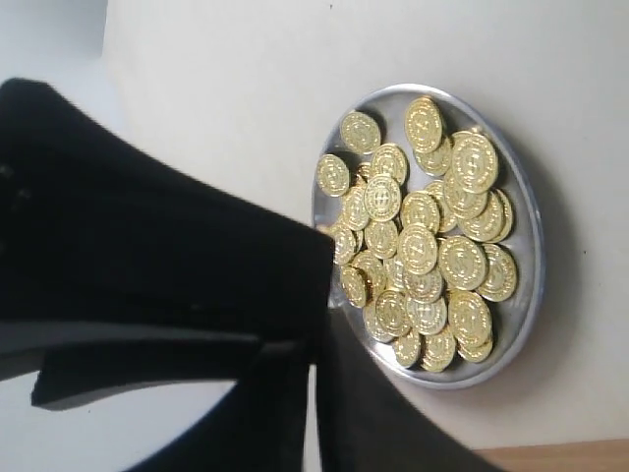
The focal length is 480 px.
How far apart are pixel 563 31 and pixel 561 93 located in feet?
0.097

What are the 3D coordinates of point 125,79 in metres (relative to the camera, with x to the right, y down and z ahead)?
(-0.327, -0.237, 0.855)

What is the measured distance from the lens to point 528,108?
0.260 m

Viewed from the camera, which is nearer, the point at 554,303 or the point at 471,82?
the point at 554,303

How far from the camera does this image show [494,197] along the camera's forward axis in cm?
27.4

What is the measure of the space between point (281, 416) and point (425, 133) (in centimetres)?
26.0

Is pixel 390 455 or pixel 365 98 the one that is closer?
pixel 390 455

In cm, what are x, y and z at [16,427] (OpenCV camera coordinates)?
(-32.8, 23.6, 54.0)

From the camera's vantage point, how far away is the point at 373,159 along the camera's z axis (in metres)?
0.357

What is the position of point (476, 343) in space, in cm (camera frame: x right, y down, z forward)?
(9.9, 7.8, 29.3)

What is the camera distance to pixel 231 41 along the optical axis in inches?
20.37

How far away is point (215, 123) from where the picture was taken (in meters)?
0.576

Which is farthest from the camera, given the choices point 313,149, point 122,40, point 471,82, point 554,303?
point 122,40

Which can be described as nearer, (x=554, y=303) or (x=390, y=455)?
(x=390, y=455)

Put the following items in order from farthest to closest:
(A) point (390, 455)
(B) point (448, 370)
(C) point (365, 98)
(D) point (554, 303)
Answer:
(C) point (365, 98), (B) point (448, 370), (D) point (554, 303), (A) point (390, 455)

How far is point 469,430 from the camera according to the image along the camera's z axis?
32.0 cm

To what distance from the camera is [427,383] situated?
327 mm

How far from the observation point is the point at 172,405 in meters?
0.622

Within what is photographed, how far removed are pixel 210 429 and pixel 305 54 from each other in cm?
38.6

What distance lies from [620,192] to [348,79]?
0.683ft

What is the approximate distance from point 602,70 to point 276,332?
218mm

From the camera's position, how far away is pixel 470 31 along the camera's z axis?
11.13 inches

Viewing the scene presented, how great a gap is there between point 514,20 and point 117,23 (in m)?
0.770
